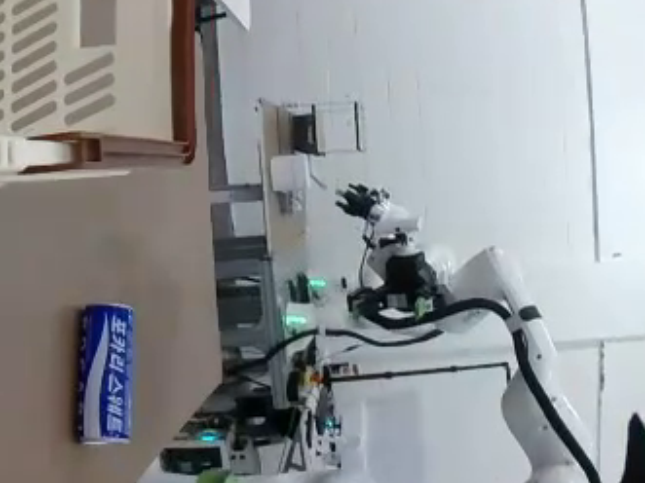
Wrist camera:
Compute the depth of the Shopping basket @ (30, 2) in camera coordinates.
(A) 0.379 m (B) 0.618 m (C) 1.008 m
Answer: (A)
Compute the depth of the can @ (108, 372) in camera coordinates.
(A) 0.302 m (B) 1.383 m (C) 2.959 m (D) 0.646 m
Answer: (D)
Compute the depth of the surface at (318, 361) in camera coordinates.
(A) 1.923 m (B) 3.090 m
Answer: (B)
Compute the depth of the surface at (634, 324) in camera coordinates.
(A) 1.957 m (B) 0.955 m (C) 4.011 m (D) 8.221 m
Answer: (C)
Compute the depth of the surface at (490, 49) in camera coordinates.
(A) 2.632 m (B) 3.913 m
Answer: (B)
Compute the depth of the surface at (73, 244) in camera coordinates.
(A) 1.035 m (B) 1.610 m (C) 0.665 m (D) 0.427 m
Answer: (C)
